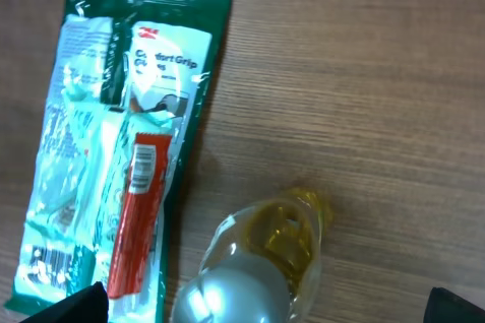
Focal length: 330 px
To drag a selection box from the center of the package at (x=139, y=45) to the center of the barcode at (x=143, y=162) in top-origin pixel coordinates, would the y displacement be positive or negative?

positive

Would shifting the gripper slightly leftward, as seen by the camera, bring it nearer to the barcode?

yes

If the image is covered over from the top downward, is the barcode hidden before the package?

no

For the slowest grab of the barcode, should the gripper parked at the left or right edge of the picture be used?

right

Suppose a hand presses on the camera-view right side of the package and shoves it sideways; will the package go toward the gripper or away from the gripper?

away from the gripper

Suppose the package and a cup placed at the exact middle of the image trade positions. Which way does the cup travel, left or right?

left

